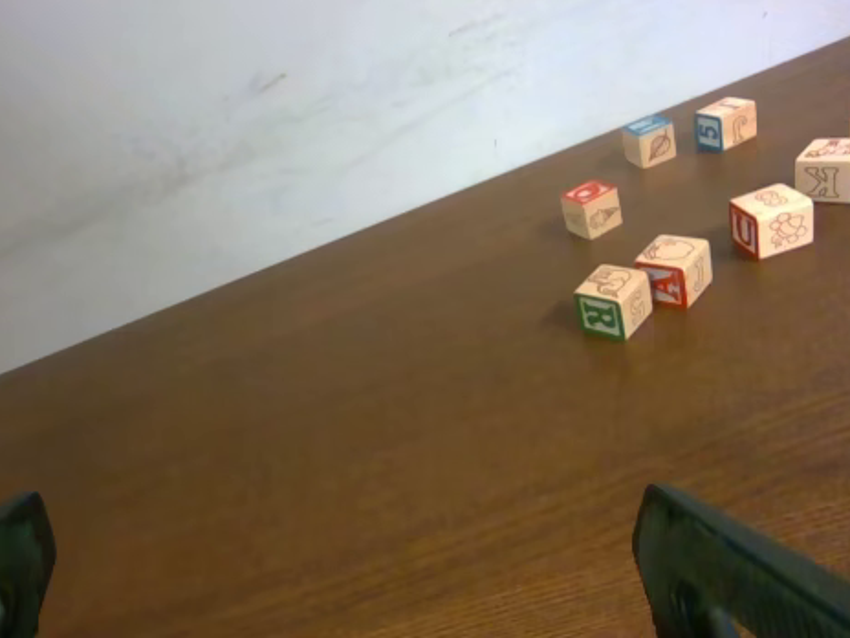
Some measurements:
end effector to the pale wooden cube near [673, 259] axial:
25 centimeters
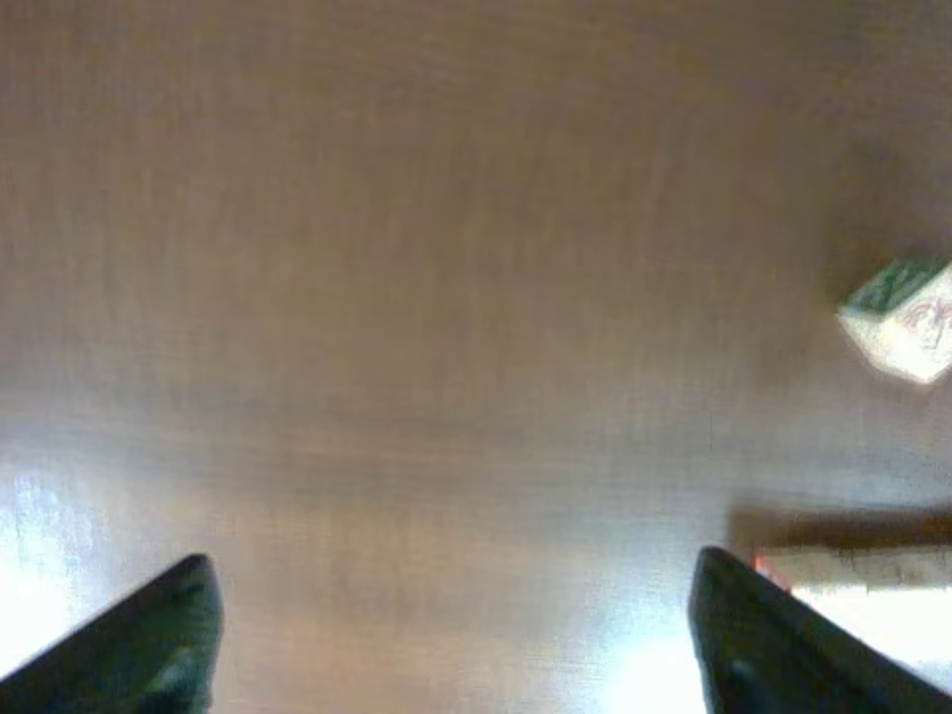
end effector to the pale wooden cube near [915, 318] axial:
13 centimeters
